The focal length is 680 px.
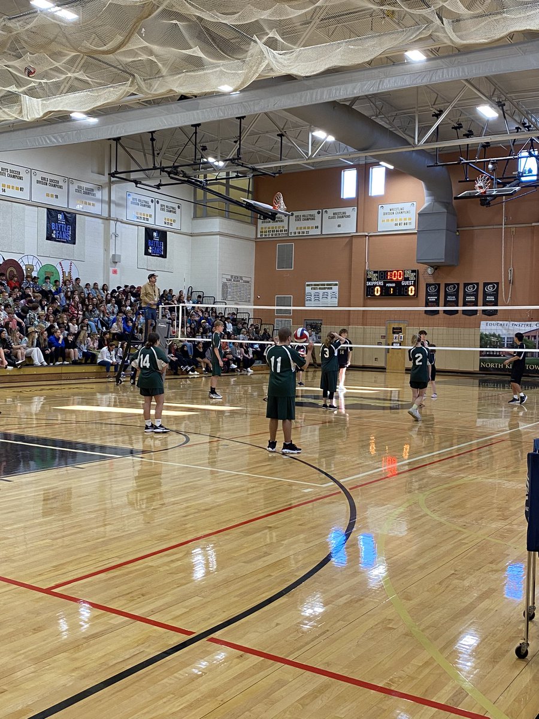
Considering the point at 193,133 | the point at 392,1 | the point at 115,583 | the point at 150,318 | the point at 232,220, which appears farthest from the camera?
the point at 232,220

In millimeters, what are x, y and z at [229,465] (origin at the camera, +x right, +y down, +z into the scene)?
(-487, 1301, 8328)

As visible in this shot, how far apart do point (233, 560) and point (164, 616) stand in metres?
1.05

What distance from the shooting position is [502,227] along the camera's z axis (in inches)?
1106

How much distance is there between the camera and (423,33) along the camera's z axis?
7254 mm

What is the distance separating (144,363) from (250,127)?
14.0 meters

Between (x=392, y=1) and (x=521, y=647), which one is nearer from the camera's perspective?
(x=521, y=647)

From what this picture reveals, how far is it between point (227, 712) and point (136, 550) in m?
2.27

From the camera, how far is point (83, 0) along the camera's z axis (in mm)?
6496

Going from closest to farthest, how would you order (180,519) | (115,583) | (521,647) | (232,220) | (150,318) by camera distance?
(521,647)
(115,583)
(180,519)
(150,318)
(232,220)

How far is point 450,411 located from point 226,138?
17315 millimetres

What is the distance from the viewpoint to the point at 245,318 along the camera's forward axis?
32.7m

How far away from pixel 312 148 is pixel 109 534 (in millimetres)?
24495

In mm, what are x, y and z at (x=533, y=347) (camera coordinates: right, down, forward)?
(10310, -479, 26531)

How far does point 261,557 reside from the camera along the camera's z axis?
486cm

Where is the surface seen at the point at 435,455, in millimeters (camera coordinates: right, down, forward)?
(2334, 1341, 9555)

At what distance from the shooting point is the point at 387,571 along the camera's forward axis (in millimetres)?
4641

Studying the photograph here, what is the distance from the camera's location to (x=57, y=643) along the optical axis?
340cm

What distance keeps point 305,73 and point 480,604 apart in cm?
647

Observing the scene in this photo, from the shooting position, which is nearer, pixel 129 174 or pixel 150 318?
pixel 150 318

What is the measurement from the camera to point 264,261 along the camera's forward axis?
3372cm

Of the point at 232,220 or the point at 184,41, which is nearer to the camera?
the point at 184,41

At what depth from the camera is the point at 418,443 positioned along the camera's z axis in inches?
418
